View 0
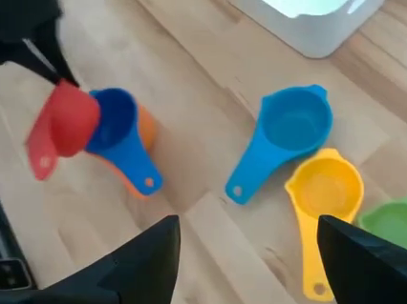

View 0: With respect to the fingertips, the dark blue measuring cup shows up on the left side of the frame.
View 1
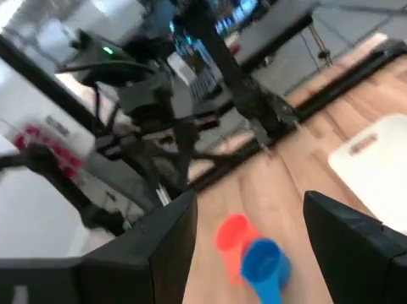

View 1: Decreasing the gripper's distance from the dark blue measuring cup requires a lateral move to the right.
